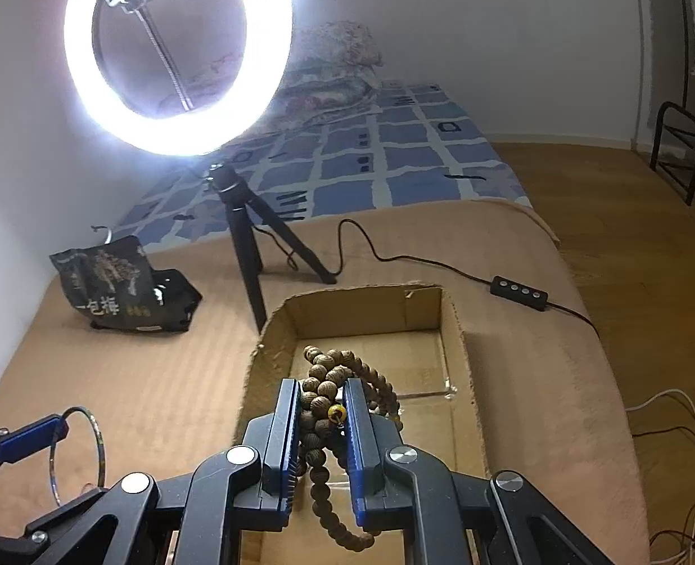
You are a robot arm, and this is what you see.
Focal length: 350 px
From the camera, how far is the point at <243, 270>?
approx. 36.4 centimetres

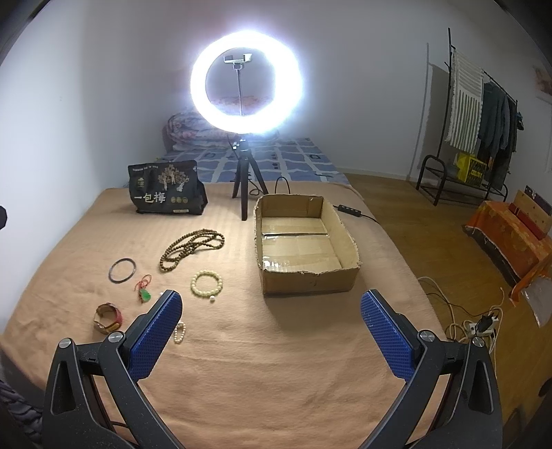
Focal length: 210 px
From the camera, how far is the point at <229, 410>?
approx. 18.9 centimetres

